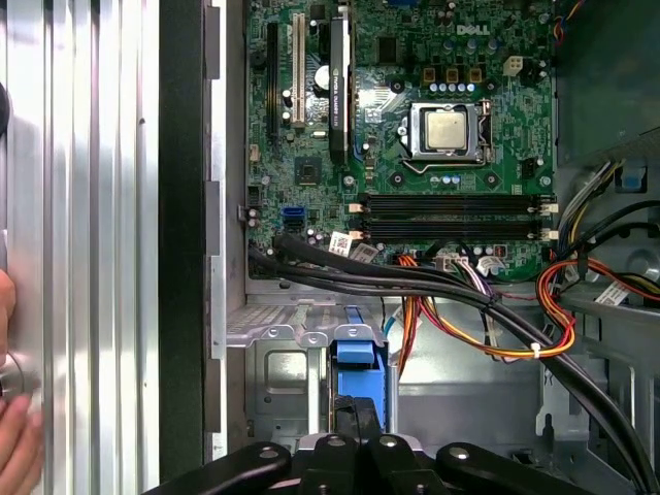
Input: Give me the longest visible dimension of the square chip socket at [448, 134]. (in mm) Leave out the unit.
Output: 72
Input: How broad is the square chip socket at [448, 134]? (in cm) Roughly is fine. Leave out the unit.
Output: 5
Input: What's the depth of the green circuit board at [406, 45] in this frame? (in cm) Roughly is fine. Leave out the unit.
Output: 33
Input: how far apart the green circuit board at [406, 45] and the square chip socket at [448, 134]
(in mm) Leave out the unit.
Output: 81
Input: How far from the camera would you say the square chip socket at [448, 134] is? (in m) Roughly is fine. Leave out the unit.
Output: 0.32
